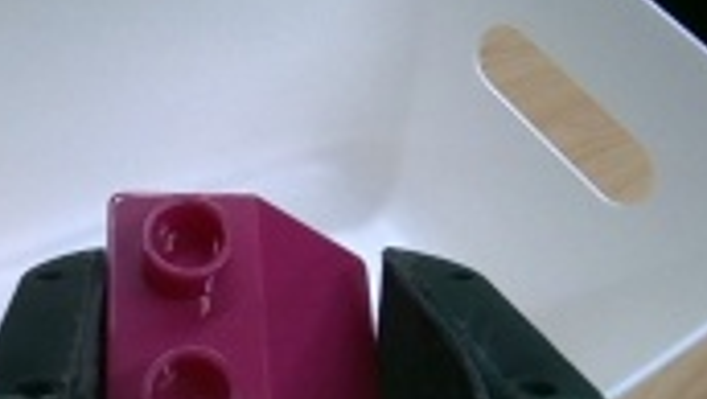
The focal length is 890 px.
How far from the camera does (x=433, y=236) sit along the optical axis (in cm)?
40.2

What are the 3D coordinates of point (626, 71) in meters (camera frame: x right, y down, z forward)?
(0.087, -0.041, 0.324)

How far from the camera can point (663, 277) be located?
329mm

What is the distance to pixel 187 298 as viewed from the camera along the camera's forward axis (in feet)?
0.31

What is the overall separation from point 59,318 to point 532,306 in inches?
12.17

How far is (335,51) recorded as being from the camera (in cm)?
37.2

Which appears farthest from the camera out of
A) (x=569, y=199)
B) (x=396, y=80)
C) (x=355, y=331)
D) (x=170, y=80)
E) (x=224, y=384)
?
(x=396, y=80)

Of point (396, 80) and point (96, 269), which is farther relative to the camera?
point (396, 80)

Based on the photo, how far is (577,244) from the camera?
0.35 meters

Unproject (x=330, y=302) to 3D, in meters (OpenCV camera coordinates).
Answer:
(-0.003, 0.012, 0.107)

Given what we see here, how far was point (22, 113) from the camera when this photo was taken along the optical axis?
0.918 feet

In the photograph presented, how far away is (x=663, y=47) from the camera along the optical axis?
0.31 meters

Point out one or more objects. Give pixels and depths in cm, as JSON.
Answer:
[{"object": "magenta sloped building brick", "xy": [232, 359], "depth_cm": 9.1}]

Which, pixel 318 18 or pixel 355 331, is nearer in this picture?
pixel 355 331

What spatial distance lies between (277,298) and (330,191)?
31.4cm

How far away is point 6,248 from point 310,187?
0.14 metres

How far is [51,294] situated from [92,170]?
249 mm

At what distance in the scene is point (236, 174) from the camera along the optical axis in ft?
1.29
